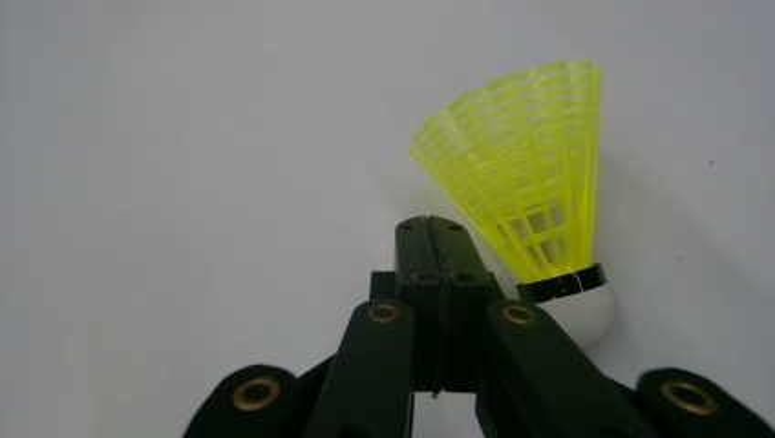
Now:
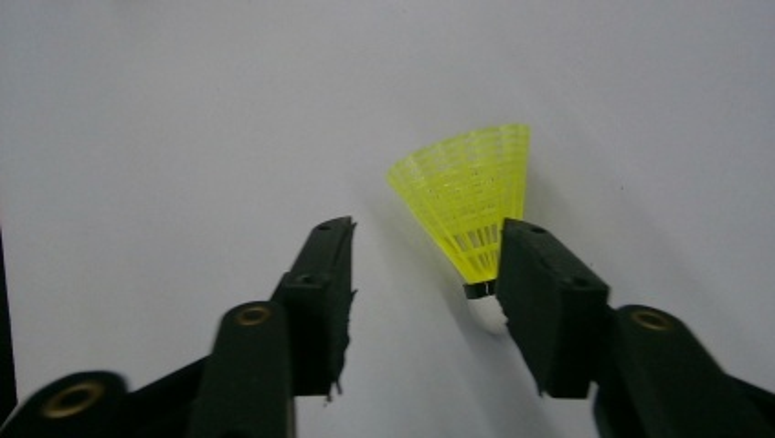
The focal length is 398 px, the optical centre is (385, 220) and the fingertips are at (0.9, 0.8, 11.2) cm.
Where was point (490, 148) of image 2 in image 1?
[555, 93]
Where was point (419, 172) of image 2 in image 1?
[457, 131]
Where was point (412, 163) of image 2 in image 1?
[447, 119]
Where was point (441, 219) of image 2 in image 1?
[488, 197]
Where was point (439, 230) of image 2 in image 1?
[484, 213]
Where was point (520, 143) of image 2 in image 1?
[592, 89]
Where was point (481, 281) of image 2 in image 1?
[544, 279]
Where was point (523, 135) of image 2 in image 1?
[596, 80]
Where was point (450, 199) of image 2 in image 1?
[501, 167]
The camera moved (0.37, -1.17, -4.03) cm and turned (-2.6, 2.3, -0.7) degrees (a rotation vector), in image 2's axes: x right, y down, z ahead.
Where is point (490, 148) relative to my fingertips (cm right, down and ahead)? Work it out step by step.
Match in image 1: (555, 93)
Lens distortion: small
Corrected for the turn = (555, 93) rotated by (2.6, -2.3, 0.7) degrees = (541, 77)
Disparity in y = 77 - 148 = -71 px
Pixels from centre = 77 - 220 = -143 px
Depth = (focal length * move down - pixels from centre * move ahead) / disparity = (398 * (-1.17) - (-143) * (-4.03)) / (-71) = (-465.66 - 576.29) / (-71) = -1041.95 / (-71) = 14.7 cm
Right of the camera = (x - centre x) * depth / focal length = (490 - 385) * 14.7 / 398 = 3.9 cm
Down from the camera = (y - centre y) * depth / focal length = (148 - 220) * 14.7 / 398 = -2.7 cm
Offset = (right, down, depth) - fingertips = (3.9, -2.7, 14.7) - (0.9, 0.8, 11.2) = (3.0, -3.5, 3.5) cm
Between the fingers? no
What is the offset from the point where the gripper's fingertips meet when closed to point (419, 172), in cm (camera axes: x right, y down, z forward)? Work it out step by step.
Match in image 1: (457, 131)
Lens distortion: small
Corrected for the turn = (457, 131) rotated by (2.6, -2.3, 0.7) degrees = (443, 113)
Disparity in y = 113 - 172 = -59 px
Pixels from centre = 113 - 220 = -107 px
Depth = (focal length * move down - pixels from centre * move ahead) / disparity = (398 * (-1.17) - (-107) * (-4.03)) / (-59) = (-465.66 - 431.21) / (-59) = -896.87 / (-59) = 15.2 cm
Right of the camera = (x - centre x) * depth / focal length = (419 - 385) * 15.2 / 398 = 1.3 cm
Down from the camera = (y - centre y) * depth / focal length = (172 - 220) * 15.2 / 398 = -1.8 cm
Offset = (right, down, depth) - fingertips = (1.3, -1.8, 15.2) - (0.9, 0.8, 11.2) = (0.4, -2.6, 4.0) cm
Between the fingers? no
